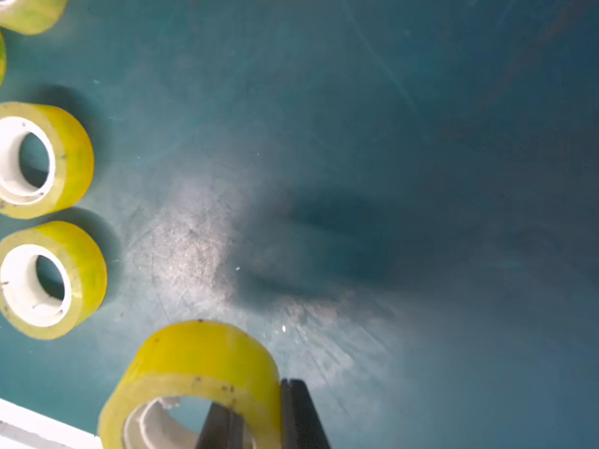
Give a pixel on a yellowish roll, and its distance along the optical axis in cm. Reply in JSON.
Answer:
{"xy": [201, 351], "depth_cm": 7.8}

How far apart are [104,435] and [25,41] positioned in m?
0.151

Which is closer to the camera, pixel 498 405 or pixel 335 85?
pixel 335 85

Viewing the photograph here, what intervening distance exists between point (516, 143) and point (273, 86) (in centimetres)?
9.2

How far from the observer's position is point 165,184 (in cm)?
13.6

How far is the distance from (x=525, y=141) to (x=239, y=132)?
10.6 centimetres

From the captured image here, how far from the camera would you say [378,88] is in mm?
131

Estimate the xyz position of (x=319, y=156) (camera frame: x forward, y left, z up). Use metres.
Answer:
(0.135, -0.007, 0.025)

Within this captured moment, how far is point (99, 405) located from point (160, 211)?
0.343 ft

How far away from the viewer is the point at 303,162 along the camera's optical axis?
5.33 inches

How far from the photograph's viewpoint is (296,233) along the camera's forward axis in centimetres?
14.1

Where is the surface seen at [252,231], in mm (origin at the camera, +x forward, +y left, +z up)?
(140, 22, -3)

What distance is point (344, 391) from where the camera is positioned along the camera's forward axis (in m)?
0.153

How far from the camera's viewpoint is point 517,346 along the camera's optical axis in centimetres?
14.9

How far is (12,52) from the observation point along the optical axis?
125mm

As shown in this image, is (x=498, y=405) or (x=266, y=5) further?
(x=498, y=405)

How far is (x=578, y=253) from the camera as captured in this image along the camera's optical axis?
14.3 cm
